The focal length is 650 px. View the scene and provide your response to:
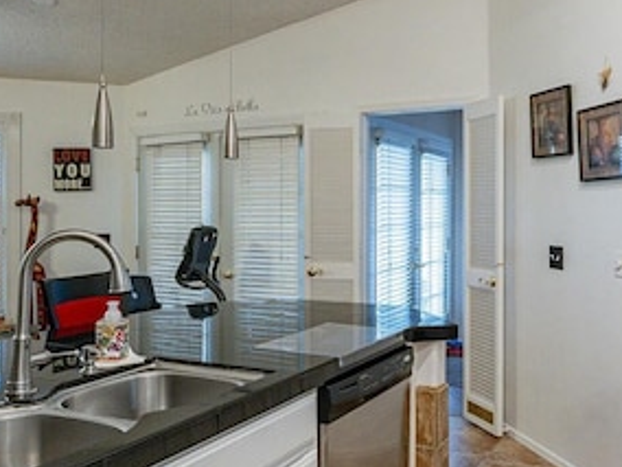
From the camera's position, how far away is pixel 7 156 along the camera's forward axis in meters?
6.18

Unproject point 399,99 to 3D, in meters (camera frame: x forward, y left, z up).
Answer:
(4.33, -0.61, 0.91)

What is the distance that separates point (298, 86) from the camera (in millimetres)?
4921

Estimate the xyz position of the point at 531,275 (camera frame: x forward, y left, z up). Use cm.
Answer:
(352, -124, -23)

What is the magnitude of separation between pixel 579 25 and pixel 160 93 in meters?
3.96

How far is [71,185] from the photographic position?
6211mm

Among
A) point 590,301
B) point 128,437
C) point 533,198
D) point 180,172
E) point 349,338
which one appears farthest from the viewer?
point 180,172

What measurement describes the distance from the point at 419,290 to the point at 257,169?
1753 mm

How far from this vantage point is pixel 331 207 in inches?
184

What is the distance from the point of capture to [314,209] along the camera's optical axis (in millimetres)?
4746

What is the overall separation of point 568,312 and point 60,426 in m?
2.42

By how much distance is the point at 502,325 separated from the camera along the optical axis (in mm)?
3735

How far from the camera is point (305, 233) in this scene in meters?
4.82

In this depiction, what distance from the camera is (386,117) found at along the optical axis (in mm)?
4757

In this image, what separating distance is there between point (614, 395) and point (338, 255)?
7.44 feet

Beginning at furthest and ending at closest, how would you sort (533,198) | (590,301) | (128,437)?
(533,198)
(590,301)
(128,437)

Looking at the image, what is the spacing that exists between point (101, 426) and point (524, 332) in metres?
2.69

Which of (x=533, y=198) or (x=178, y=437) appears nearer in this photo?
(x=178, y=437)

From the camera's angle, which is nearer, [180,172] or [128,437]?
[128,437]

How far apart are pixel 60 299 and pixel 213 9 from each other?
269 cm

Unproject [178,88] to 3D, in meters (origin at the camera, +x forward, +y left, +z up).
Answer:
(5.82, 1.10, 1.26)

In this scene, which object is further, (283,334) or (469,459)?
(469,459)

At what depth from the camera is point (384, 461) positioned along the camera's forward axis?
2170 millimetres
